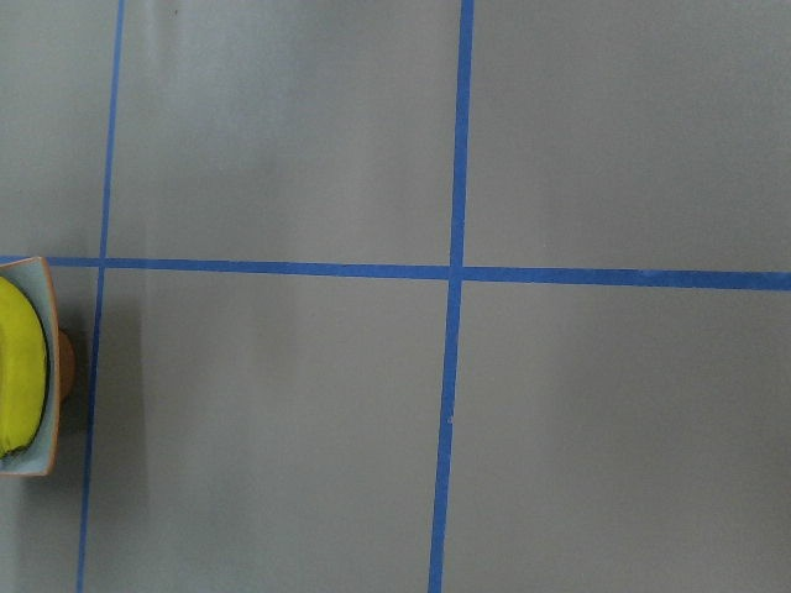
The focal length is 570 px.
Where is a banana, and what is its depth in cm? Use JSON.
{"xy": [22, 345], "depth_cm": 56.6}
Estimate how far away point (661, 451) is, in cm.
33.5
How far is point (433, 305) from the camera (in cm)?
41.1
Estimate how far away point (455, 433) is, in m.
0.40
